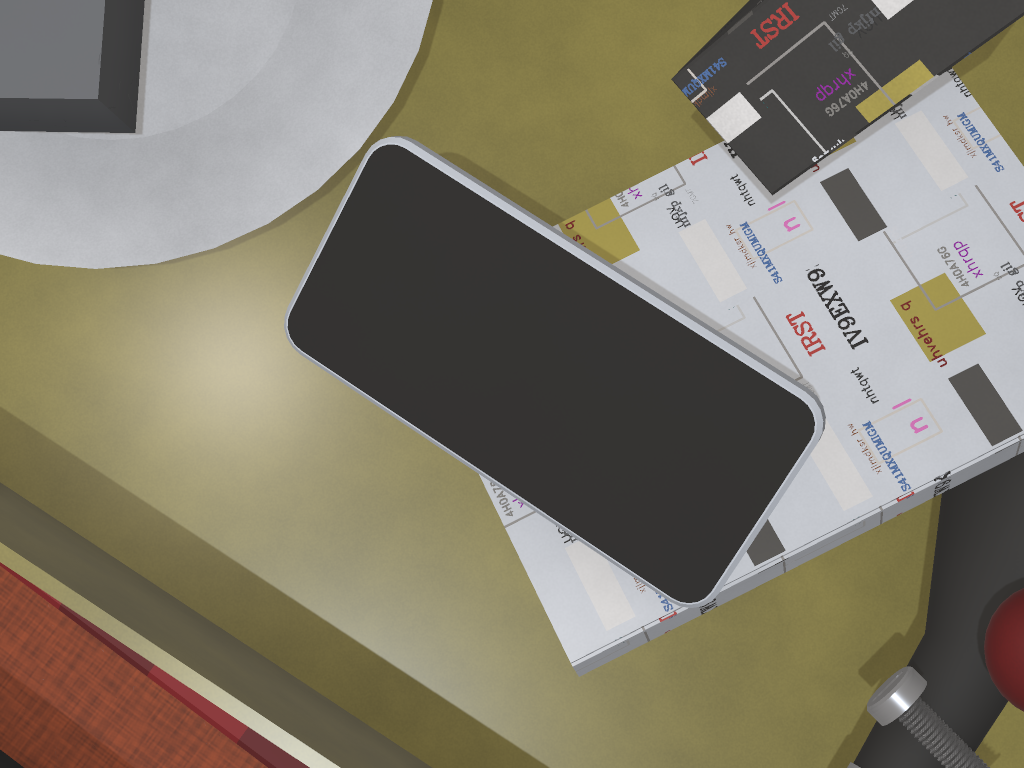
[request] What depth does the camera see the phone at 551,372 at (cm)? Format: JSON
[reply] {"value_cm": 46.5}
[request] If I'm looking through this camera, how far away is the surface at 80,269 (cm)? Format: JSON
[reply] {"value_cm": 56.3}
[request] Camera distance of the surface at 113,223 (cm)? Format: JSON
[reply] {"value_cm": 54.9}
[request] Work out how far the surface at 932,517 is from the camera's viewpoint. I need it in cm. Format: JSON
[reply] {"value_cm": 55.7}
